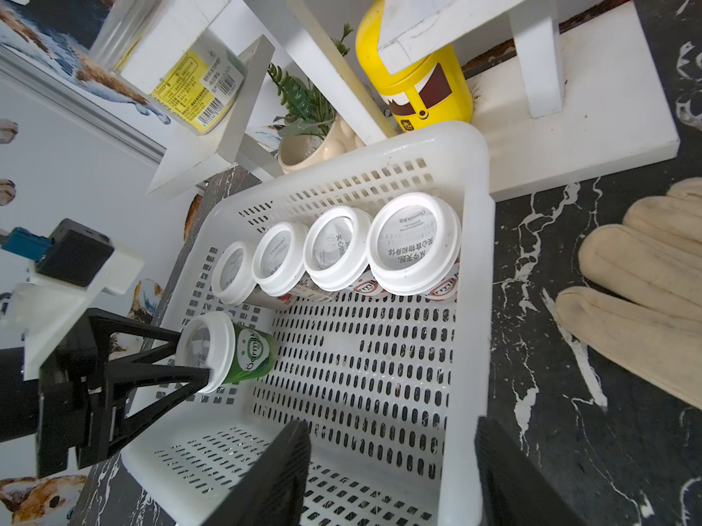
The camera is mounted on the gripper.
Find the gripper displacement, left-right and up-down in the camera view, that aligns it with the yellow bottle.
(A) 0.03 m left and 0.10 m up
(B) 0.03 m left and 0.10 m down
(C) 0.03 m right and 0.10 m down
(D) 0.03 m right and 0.10 m up
D

How far sideways must you move the gripper to be aligned with the white slotted basket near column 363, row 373?
(A) 0.03 m right
(B) 0.03 m left
B

What's the range from the camera to the yellow bottle?
(A) 0.38 m
(B) 0.57 m
(C) 0.26 m
(D) 0.17 m
C

